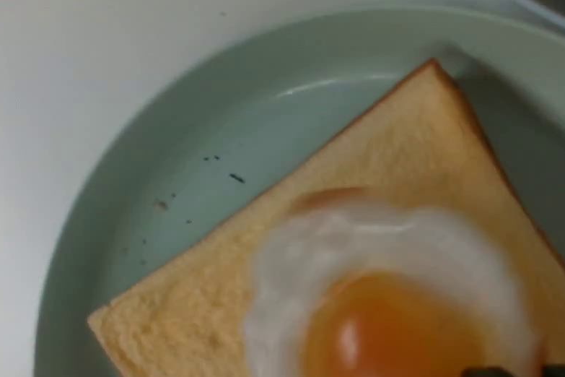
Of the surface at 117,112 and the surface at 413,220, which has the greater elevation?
the surface at 413,220
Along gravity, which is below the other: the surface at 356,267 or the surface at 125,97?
the surface at 125,97
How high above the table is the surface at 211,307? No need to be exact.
2 centimetres
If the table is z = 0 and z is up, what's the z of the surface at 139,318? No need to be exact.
2 centimetres
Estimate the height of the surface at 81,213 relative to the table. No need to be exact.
2 centimetres
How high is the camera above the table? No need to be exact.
17 centimetres
